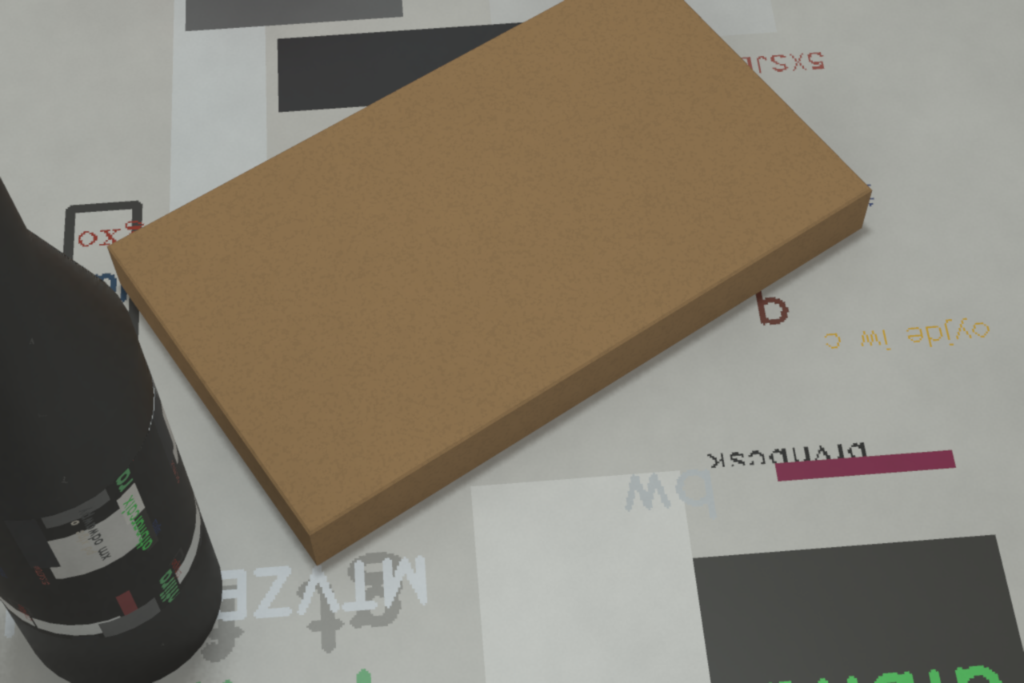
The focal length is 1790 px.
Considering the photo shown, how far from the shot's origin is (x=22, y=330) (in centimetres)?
38.3

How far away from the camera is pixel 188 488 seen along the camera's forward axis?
48.3 centimetres

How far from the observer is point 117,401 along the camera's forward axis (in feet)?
1.347

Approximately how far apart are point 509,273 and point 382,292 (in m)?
0.040

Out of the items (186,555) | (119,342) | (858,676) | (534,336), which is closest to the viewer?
(119,342)

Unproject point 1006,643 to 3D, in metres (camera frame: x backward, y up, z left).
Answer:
(-0.526, -0.089, -0.146)

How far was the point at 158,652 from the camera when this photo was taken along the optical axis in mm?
508

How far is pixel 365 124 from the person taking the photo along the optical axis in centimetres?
59.8

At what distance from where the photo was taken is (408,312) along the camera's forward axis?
56.0 centimetres

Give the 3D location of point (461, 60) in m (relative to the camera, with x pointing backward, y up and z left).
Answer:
(-0.612, 0.096, 0.017)

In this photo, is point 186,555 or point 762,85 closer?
point 186,555

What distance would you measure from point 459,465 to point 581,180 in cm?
10.6

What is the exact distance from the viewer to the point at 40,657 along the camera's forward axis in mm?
517

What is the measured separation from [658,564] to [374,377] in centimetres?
10.3

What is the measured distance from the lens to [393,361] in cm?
55.1

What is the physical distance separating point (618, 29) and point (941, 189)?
0.406 ft

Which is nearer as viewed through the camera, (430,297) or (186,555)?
(186,555)

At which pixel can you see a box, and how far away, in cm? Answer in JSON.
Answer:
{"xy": [482, 254], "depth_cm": 57.1}
